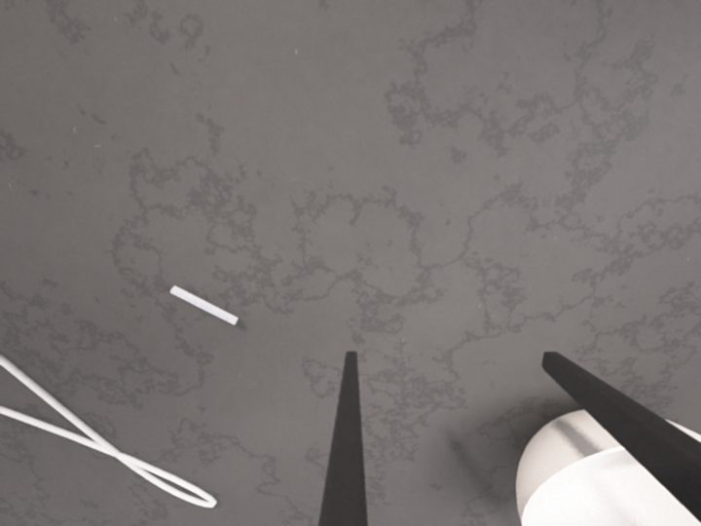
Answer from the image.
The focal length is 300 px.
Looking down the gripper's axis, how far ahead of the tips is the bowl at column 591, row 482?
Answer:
Along where the gripper points, the separation between its tips and the bowl at column 591, row 482 is 7.5cm.
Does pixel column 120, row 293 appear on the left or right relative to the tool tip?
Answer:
Relative to my fingers, pixel column 120, row 293 is on my left.
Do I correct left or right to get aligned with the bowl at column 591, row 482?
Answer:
For alignment with the bowl at column 591, row 482, the direction of travel is right.
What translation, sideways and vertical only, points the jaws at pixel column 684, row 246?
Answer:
Relative to where the gripper currently aims, pixel column 684, row 246 lies 14.2cm to the right and 3.5cm up.
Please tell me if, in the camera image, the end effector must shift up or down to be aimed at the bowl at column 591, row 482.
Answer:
The gripper, to aim squarely at the bowl at column 591, row 482, must move in the image down.
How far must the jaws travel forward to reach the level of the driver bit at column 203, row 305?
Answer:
Measured along the approach axis, the fingertips are short of the driver bit at column 203, row 305 by 6.0cm.
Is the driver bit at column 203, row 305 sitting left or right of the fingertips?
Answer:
The lateral correction needed for the driver bit at column 203, row 305 is to the left.
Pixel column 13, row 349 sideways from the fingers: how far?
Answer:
The lateral offset of pixel column 13, row 349 from the gripper fingertips is 26.0cm to the left.
